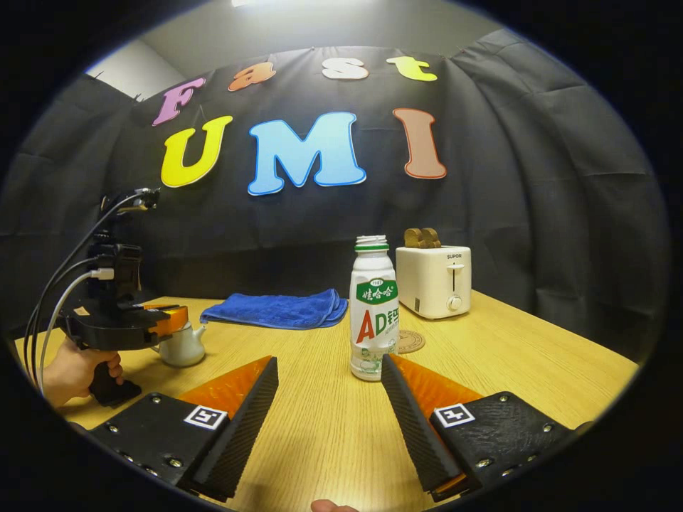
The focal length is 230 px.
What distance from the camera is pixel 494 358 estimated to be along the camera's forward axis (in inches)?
9.62

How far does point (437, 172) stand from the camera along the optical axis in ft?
2.053

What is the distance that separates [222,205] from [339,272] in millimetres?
431

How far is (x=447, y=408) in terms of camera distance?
2.65 inches

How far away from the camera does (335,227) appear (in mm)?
625

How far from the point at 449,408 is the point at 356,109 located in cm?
81.8

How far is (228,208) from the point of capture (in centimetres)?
61.9

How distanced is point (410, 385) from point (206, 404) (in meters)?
0.105

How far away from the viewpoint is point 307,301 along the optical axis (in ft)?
1.741

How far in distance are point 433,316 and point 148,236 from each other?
0.937 metres

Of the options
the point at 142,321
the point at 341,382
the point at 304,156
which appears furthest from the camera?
the point at 304,156

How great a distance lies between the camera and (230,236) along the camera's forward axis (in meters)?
0.629

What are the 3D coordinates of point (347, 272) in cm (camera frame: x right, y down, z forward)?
(1.7, 5.1, 64.2)

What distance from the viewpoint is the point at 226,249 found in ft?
2.083

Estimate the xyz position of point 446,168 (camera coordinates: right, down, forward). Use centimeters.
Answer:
(33.8, -31.8, 62.5)

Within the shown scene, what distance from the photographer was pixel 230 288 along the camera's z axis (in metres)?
0.656

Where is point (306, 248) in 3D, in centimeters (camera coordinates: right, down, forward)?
(-9.6, -2.4, 63.1)

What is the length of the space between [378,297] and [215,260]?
0.598 metres

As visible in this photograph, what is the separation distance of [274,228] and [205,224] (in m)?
0.246

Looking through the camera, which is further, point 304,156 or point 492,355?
point 304,156

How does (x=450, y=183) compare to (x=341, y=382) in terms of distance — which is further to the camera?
(x=450, y=183)

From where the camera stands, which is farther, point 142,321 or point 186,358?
point 186,358

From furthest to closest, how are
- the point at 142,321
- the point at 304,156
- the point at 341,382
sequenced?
1. the point at 304,156
2. the point at 341,382
3. the point at 142,321
